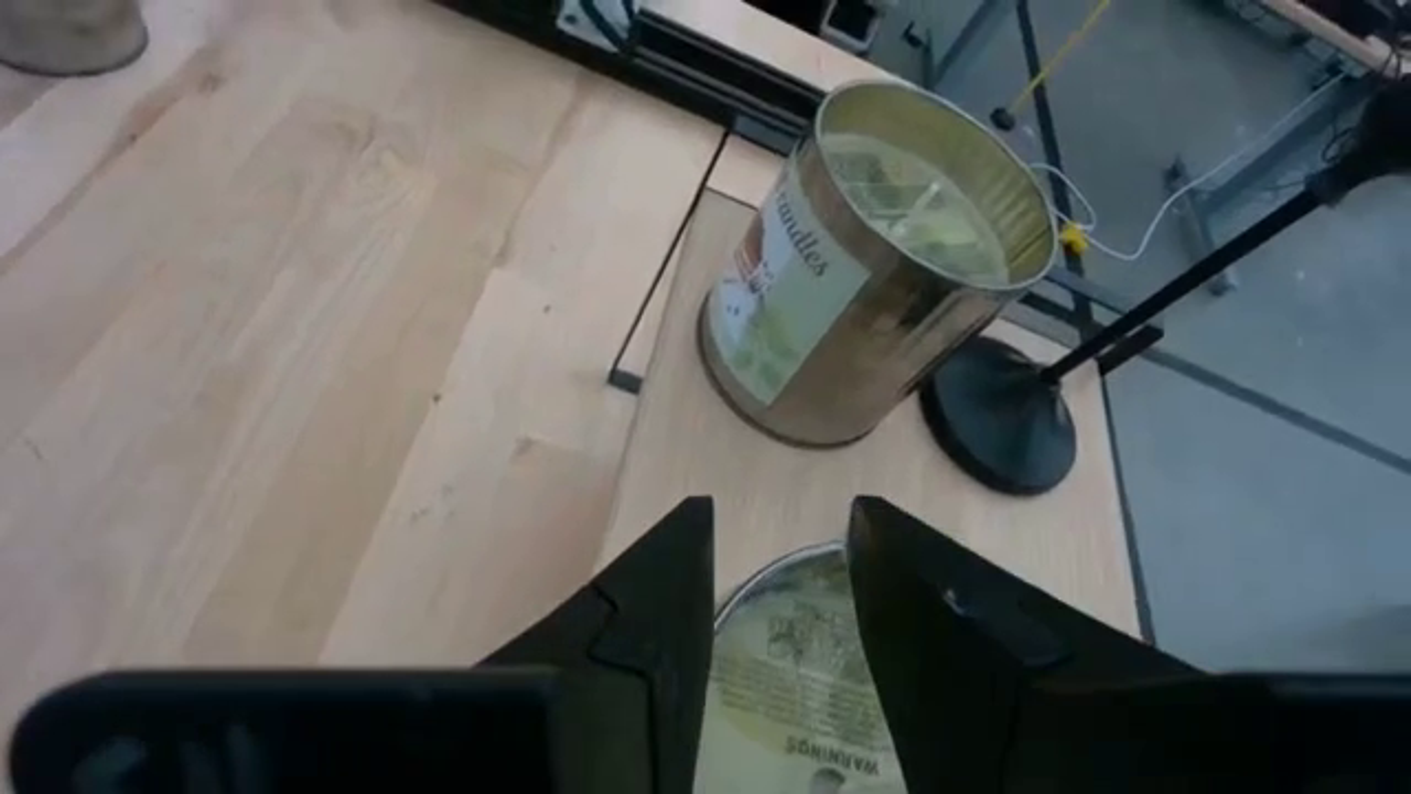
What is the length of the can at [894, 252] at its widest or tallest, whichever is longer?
11.7 cm.
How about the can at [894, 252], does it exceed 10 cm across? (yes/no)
No.
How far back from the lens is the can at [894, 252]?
17.5 cm.
